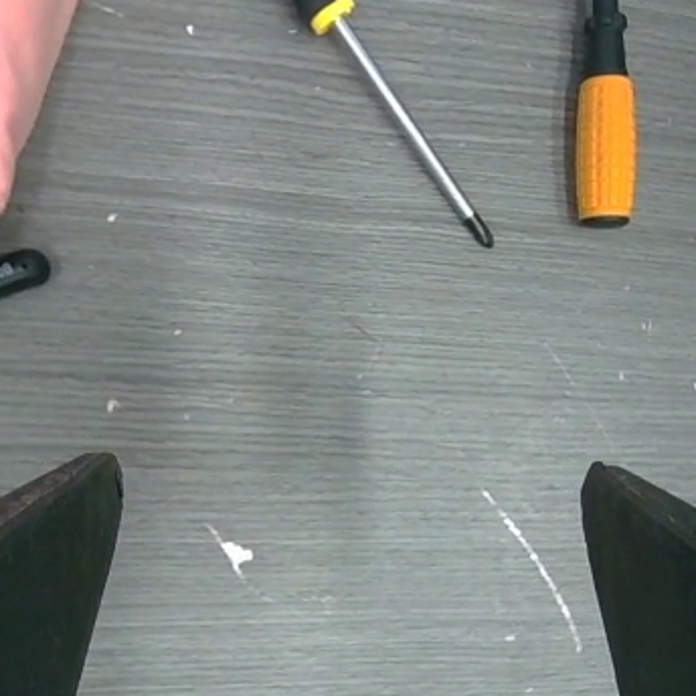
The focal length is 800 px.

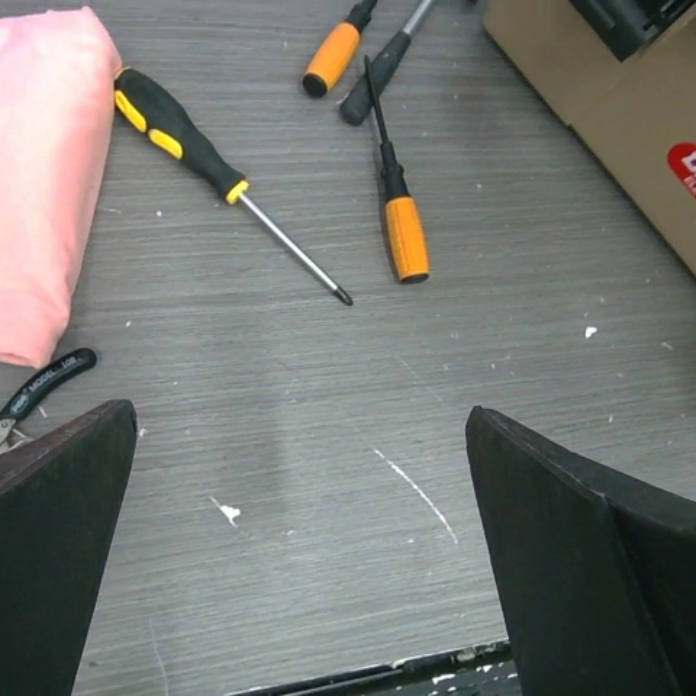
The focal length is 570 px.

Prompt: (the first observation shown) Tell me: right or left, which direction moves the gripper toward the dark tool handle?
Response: left

